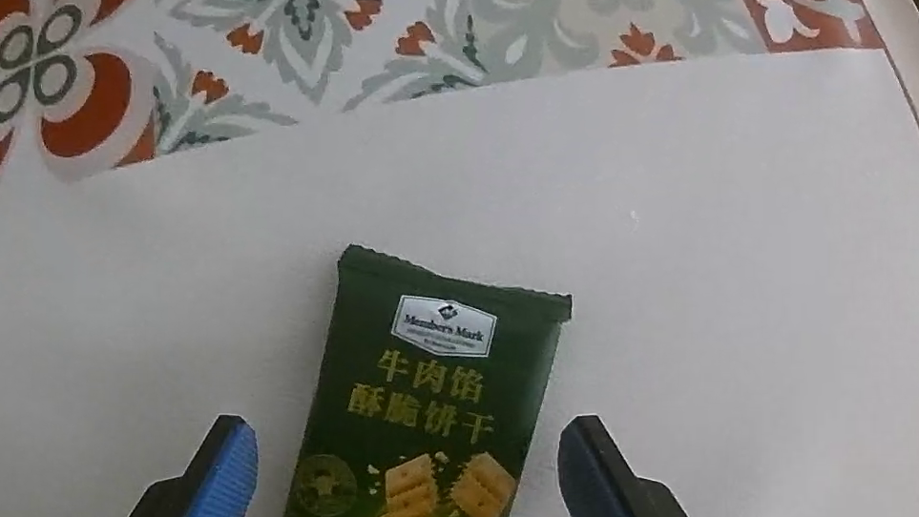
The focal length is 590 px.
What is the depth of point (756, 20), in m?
0.149
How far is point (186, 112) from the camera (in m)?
0.147
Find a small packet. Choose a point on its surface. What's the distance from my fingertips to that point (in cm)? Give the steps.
Where the fingertips would meet: at (413, 429), depth ≈ 12.9 cm
Small packet: at (433, 374), depth ≈ 11.8 cm
Ahead = object depth − fingertip depth = 11.8 − 12.9 = -1.1 cm
Right of the fingertips ≈ 0.4 cm
Down from the fingertips ≈ -1.5 cm
Distance = √(ahead² + right² + down²) = √((-1.1)² + 0.4² + (-1.5)²) = 1.9 cm
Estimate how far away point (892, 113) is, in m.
0.142
